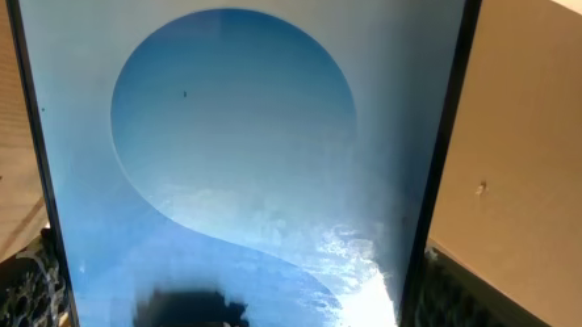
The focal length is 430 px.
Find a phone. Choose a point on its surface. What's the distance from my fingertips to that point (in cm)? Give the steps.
Where the fingertips would meet: at (235, 268), depth ≈ 9.5 cm
Phone: at (243, 12), depth ≈ 6.8 cm
Ahead = object depth − fingertip depth = 6.8 − 9.5 = -2.7 cm
Right of the fingertips ≈ 0.2 cm
Down from the fingertips ≈ -5.0 cm
Straight-line distance = √(ahead² + right² + down²) = √((-2.7)² + 0.2² + (-5.0)²) = 5.7 cm
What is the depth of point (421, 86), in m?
0.07
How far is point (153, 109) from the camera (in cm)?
7.4
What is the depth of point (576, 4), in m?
0.63
